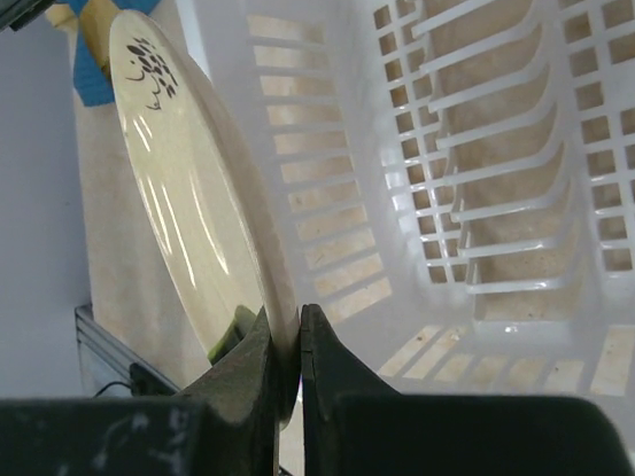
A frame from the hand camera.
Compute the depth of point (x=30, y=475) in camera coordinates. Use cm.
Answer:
2.9 centimeters
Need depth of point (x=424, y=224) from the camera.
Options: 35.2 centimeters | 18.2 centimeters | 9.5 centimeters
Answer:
35.2 centimeters
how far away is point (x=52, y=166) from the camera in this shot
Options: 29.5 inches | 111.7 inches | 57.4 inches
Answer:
29.5 inches
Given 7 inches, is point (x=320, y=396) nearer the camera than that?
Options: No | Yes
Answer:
Yes
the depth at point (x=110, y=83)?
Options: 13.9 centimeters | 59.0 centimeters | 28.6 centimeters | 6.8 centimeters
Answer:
59.0 centimeters
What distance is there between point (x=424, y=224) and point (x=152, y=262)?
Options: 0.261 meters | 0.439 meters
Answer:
0.439 meters
